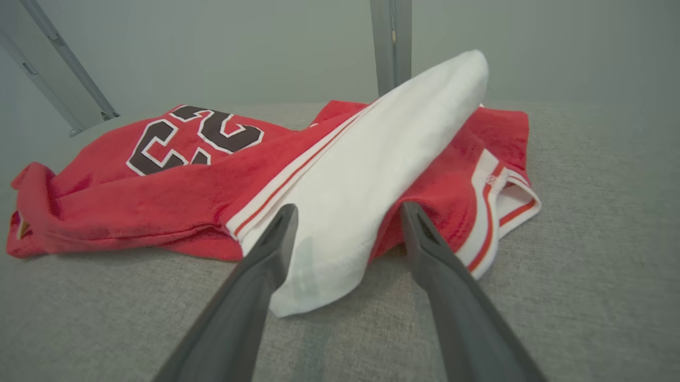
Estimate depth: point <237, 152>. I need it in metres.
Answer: 0.168 m.
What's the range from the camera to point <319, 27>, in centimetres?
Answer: 54.0 cm.
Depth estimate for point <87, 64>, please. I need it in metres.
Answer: 0.816 m.
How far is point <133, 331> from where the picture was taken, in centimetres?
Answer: 13.2 cm.
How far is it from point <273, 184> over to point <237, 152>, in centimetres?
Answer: 4.1 cm.
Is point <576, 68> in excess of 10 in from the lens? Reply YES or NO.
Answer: YES.
